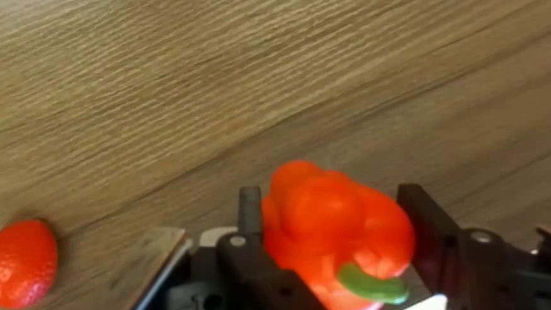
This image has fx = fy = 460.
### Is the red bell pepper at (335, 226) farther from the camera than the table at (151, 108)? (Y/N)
N

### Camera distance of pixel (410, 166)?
approximately 31.2 centimeters

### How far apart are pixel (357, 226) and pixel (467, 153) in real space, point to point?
approximately 20.2 centimeters

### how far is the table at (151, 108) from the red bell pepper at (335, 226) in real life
approximately 16.2 centimeters

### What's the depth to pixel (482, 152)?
approximately 31.9 centimeters

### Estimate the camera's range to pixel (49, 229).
approximately 27.5 centimeters

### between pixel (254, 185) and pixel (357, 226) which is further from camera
pixel (254, 185)

